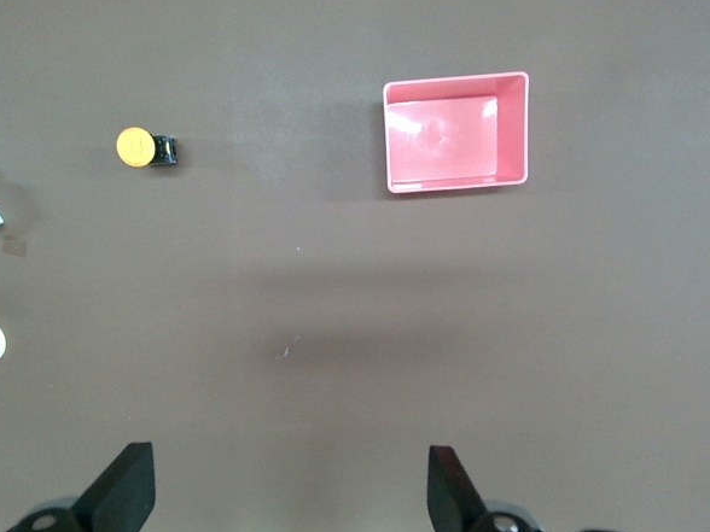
Guess how far the yellow button is from the lens. Tell me briefly.

The depth is 0.471 m.

Lateral offset, tool tip to the yellow button? Tell me briefly.

It's 0.181 m left.

Where does the yellow button lie vertically with respect to the gripper's line of approach, according to the wrist camera? Tell me briefly.

It's 0.171 m up.

